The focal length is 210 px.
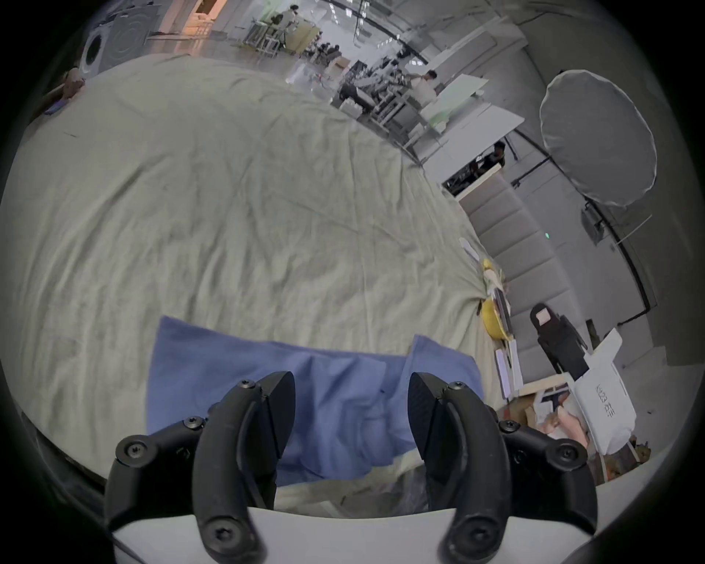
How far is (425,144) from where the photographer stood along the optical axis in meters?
3.223

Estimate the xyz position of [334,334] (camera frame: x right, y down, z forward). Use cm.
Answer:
(-2.2, 6.1, 24.3)

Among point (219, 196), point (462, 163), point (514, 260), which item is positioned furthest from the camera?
point (462, 163)

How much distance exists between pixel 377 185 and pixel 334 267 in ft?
1.084

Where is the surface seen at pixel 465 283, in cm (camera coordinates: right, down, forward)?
(34.9, 0.2, 59.2)

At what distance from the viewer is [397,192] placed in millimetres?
578

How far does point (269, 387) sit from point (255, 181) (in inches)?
11.39

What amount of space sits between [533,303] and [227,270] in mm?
1059

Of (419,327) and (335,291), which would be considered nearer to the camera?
(335,291)

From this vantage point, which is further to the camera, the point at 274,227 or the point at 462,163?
the point at 462,163

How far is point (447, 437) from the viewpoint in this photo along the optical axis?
0.060 meters

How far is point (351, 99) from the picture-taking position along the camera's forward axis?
2.642 meters

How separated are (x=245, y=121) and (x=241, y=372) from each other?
46.2 centimetres

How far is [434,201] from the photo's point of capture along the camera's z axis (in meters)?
0.788

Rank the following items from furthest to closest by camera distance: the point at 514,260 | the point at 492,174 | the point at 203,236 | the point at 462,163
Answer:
the point at 462,163, the point at 492,174, the point at 514,260, the point at 203,236

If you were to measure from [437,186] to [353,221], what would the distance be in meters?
0.869

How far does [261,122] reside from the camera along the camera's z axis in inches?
13.50

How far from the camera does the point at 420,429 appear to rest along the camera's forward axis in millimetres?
84

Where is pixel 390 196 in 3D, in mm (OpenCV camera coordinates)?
(103, -234, 529)

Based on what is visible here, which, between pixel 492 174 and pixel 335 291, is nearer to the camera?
pixel 335 291

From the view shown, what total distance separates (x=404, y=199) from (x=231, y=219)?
1.655 feet

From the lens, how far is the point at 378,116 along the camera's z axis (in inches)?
129.11

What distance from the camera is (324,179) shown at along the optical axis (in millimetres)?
374
